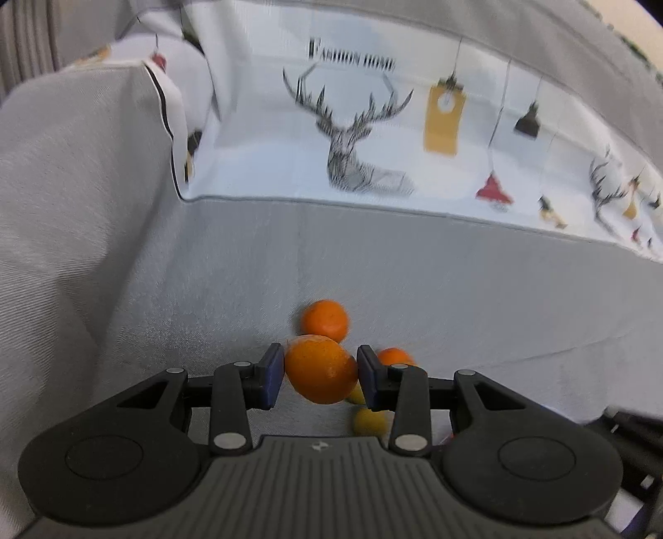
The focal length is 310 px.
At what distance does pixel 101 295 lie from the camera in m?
0.168

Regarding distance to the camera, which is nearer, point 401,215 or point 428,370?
point 428,370

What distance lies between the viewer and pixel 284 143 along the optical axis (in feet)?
1.322

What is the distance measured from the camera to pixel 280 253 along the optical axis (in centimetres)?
31.1

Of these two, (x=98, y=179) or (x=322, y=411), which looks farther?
(x=322, y=411)

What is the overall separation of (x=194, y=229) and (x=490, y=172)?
1.515ft

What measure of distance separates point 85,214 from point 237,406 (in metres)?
0.157

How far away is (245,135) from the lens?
0.388 metres

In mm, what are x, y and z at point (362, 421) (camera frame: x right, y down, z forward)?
(29, 108, 212)

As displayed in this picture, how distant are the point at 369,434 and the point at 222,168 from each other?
352mm

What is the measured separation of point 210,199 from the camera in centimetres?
34.2

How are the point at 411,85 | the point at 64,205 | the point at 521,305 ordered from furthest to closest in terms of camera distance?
the point at 411,85, the point at 521,305, the point at 64,205

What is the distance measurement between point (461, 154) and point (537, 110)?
0.602ft

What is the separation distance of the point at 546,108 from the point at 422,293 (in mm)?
434

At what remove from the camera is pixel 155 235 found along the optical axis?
28.0 centimetres

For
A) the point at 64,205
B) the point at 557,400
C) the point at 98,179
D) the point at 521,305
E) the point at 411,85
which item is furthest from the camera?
the point at 411,85

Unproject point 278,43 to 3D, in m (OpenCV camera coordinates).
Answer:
(-0.059, -0.308, 0.320)

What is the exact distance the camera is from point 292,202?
359mm

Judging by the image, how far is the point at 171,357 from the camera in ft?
0.752

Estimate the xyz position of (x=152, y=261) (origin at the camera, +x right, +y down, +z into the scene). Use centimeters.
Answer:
(-16.7, -1.5, 27.0)

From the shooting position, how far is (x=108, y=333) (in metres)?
0.196

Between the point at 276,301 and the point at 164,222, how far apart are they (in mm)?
153

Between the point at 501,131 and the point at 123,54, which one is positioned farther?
the point at 501,131
